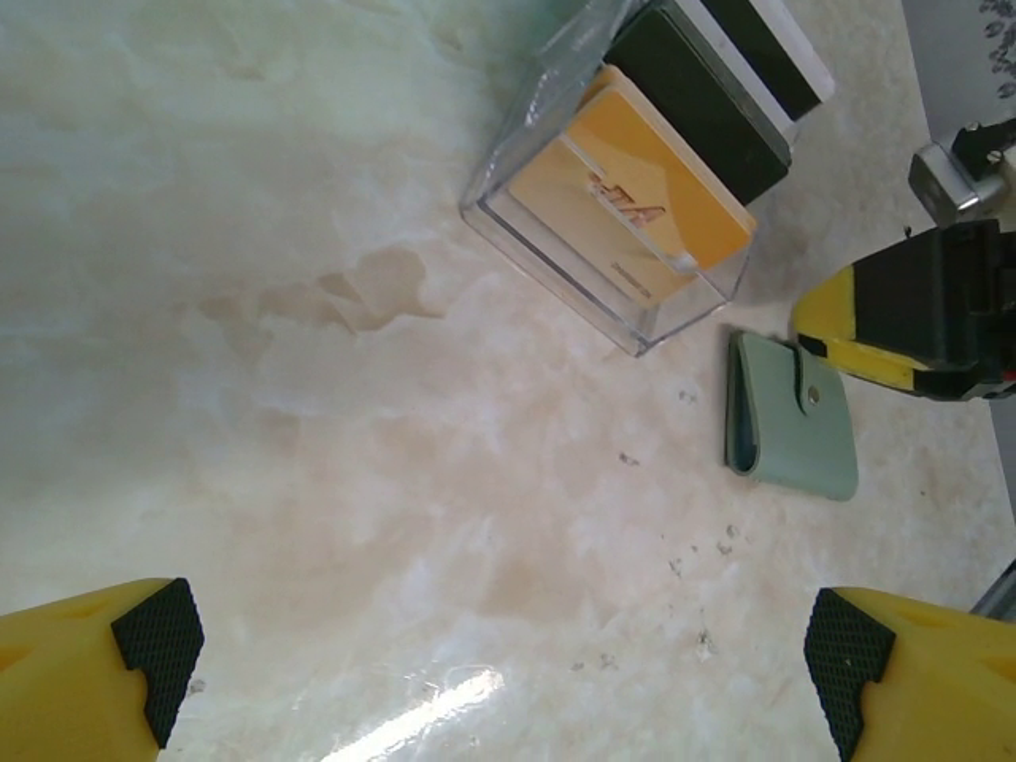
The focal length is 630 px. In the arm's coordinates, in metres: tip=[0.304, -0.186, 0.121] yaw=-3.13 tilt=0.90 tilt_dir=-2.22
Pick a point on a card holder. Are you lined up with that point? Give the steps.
Card holder: pixel (788, 413)
Where the gripper would land if lowered straight down: (269, 569)
Error right in the image ≈ 0.252 m
Error up in the image ≈ 0.069 m
Image right, in the arm's axes = (cos(yaw), sin(yaw)) = (cos(-3.13), sin(-3.13)) = (-1.000, -0.012)
Image up, in the arm's axes = (-sin(yaw), cos(yaw)) = (0.012, -1.000)
Move = error right × image right + error up × image up = 0.252 × (-1.000, -0.012) + 0.069 × (0.012, -1.000) = (-0.251, -0.072) m
Target = tip + move = (0.304, -0.186) + (-0.251, -0.072) = (0.053, -0.258) m
Distance to move = √((-0.251)² + (-0.072)²) = 0.261 m
Lined up (within 0.02 m)? 0.261 ≥ 0.02, so no
